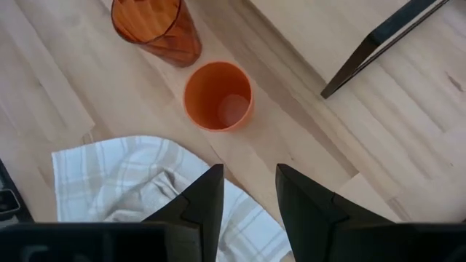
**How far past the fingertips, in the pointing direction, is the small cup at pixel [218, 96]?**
Around 9.5 inches

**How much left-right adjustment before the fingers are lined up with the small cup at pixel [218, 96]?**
1.2 inches left

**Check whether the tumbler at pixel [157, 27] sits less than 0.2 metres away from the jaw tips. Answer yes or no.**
No

